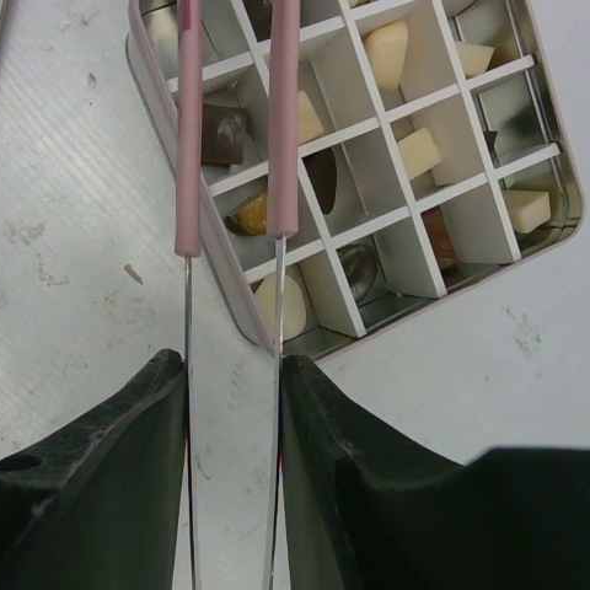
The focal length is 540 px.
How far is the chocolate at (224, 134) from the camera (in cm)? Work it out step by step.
Physical size: about 2.7 cm
Edge pixels: (223, 163), (226, 107)
Size in pixels = sqrt((226 - 223)^2 + (163 - 107)^2) = 56 px
Depth = focal length * physical size / size in pixels = 540 * 2.7 / 56 = 26.0 cm
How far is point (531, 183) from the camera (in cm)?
28.6
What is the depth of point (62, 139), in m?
0.26
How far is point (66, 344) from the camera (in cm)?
26.8
